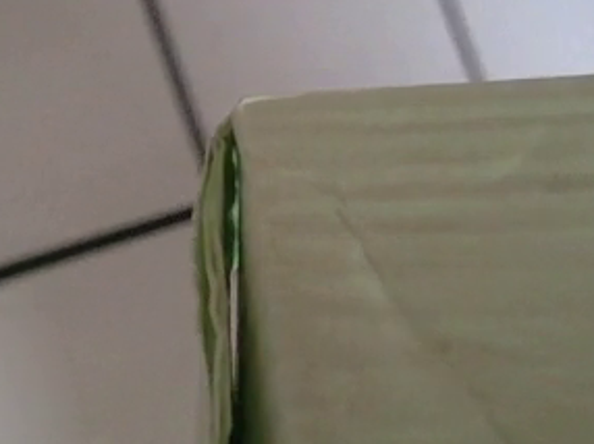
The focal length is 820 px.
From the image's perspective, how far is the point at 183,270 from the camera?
195 millimetres

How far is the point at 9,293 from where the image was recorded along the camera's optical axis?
17.2 cm

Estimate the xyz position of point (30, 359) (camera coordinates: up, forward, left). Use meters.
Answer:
(-0.030, 0.172, 0.057)

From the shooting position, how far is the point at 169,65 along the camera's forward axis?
203 mm

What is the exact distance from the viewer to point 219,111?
20.8 cm

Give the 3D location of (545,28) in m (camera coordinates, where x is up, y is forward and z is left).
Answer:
(0.065, 0.282, -0.083)

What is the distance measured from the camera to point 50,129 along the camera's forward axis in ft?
0.60

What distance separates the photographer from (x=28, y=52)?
0.604ft

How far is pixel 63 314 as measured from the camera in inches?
7.01

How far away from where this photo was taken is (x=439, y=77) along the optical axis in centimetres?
25.1

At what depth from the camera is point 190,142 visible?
202mm
